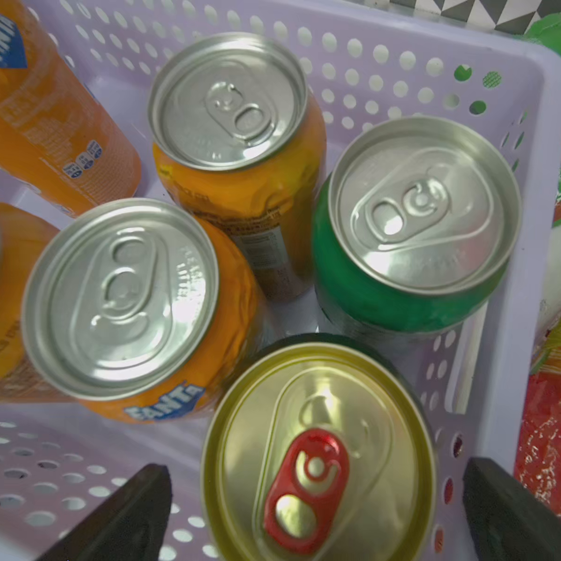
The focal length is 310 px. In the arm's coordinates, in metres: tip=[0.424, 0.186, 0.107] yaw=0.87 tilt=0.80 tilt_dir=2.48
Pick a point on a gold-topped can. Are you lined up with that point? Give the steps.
Gold-topped can: at (314, 436)
Spot straight below the gripper: (300, 473)
Error right in the image ≈ 0.004 m
Error up in the image ≈ 0.011 m
Image right, in the arm's axes = (cos(yaw), sin(yaw)) = (cos(0.87), sin(0.87)) = (0.645, 0.764)
Image up, in the arm's axes = (-sin(yaw), cos(yaw)) = (-0.764, 0.645)
Move = error right × image right + error up × image up = 0.004 × (0.645, 0.764) + 0.011 × (-0.764, 0.645) = (-0.006, 0.010) m
New position = tip + move = (0.424, 0.186) + (-0.006, 0.010) = (0.418, 0.196) m
Distance to move = √((-0.006)² + 0.010²) = 0.012 m
Lined up (within 0.02 m)? 0.012 < 0.02, so yes
